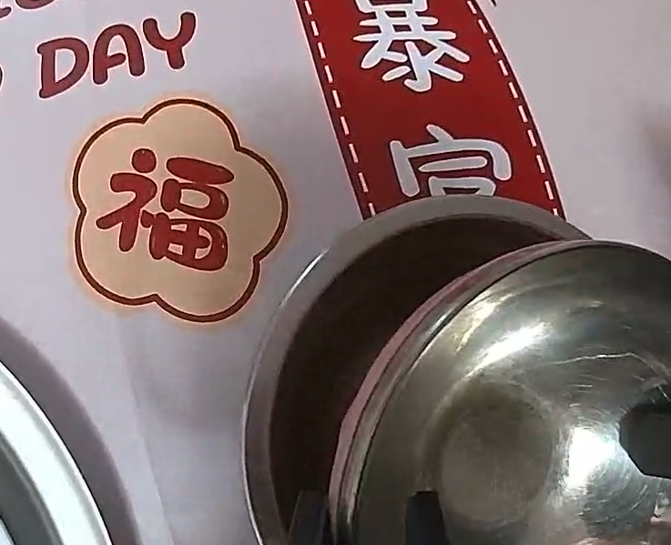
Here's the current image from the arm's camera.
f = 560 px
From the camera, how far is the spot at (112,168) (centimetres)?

Approximately 20.3 centimetres.

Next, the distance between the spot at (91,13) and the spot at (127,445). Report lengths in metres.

I'd say 0.189 metres.

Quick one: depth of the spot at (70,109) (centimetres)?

It's about 20.6 centimetres away.

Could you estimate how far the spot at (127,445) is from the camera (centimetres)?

Approximately 17.7 centimetres.

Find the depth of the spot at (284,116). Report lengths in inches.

Somewhere near 8.8 inches.

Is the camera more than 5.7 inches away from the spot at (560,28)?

Yep

